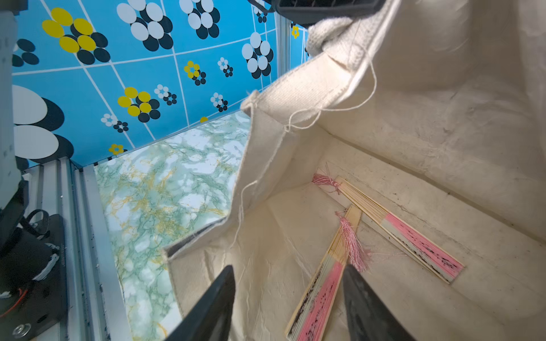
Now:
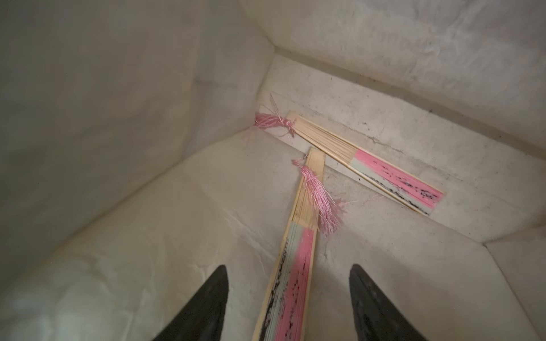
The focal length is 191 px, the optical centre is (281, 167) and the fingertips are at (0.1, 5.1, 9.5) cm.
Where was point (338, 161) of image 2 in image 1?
[372, 219]
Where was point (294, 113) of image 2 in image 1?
[341, 177]
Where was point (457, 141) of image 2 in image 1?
[474, 221]
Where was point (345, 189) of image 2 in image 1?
[375, 242]
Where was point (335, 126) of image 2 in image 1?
[372, 192]
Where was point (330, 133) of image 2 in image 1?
[367, 197]
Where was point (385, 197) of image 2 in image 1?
[409, 257]
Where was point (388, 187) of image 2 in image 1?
[413, 249]
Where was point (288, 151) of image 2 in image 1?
[333, 204]
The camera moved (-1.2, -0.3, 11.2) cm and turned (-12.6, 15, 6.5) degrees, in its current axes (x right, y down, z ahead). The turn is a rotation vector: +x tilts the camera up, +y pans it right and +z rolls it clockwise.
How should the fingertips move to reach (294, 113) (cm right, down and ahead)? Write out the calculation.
Match in image 1: (341, 177)
Lens distortion: small, but non-square pixels can throw off triangulation
Depth ≈ 27.5 cm
Right of the camera ≈ 1.8 cm
Down from the camera ≈ -7.2 cm
From the fingertips = (right, down, depth) - fingertips = (1.8, -7.2, 27.5) - (0.1, 5.1, 9.5) = (1.7, -12.3, 18.0) cm
Between the fingers? no
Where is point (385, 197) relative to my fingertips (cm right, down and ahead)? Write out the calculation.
Match in image 1: (409, 257)
Lens distortion: small
Without the rotation = (409, 257) rotated by (12.6, -15, -6.5) degrees = (346, 193)
Shift in x = 346 - 385 = -39 px
Pixels from centre = 346 - 281 = 65 px
Depth = (focal length * move right - pixels from centre * move ahead) / shift = (191 * (-1.2) - 65 * 11.2) / (-39) = (-229.2 - 728) / (-39) = -957.2 / (-39) = 24.5 cm
Right of the camera ≈ 13.3 cm
Down from the camera ≈ 3.6 cm
From the fingertips = (right, down, depth) - fingertips = (13.3, 3.6, 24.5) - (0.1, 5.1, 9.5) = (13.2, -1.5, 15.0) cm
Between the fingers? no
